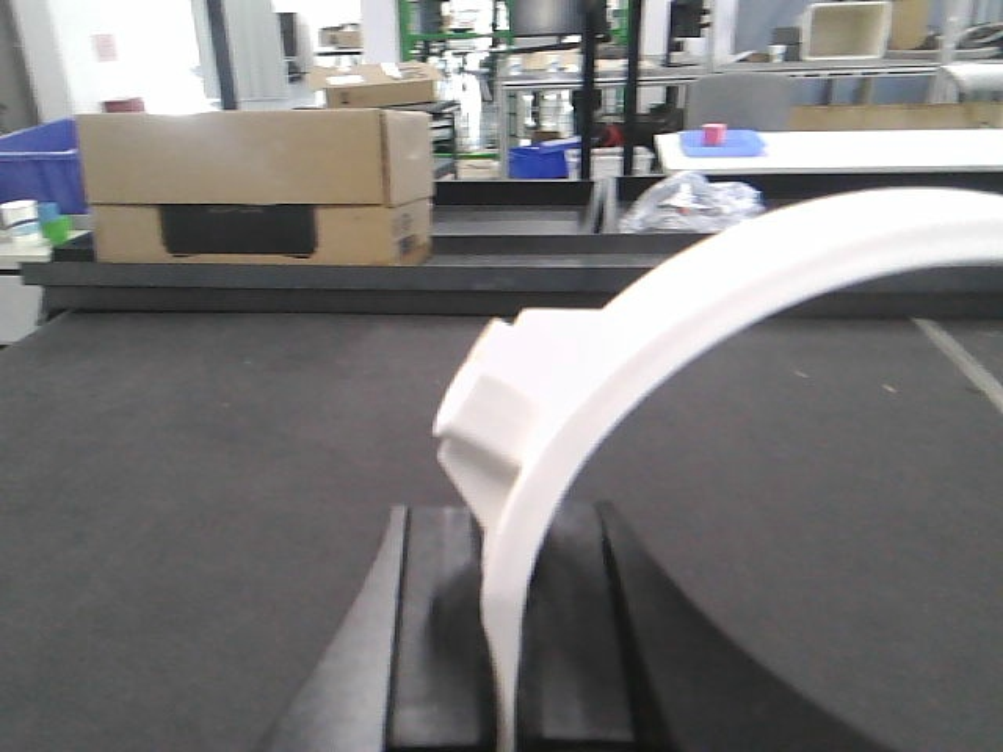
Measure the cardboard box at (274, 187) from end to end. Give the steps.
True size ≈ 50.3 cm
Edges: (85, 187), (433, 187)
Apparent size = 433 − 85 = 348 px
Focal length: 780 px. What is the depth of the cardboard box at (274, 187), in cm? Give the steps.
Depth = focal length × true size / apparent size = 780 × 50.3 / 348 = 112.7 cm
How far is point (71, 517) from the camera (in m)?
0.725
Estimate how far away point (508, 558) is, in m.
0.086
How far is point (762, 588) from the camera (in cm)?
60.1
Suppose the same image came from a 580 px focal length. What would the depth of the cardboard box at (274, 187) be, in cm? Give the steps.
Depth = focal length × true size / apparent size = 580 × 50.3 / 348 = 83.8 cm
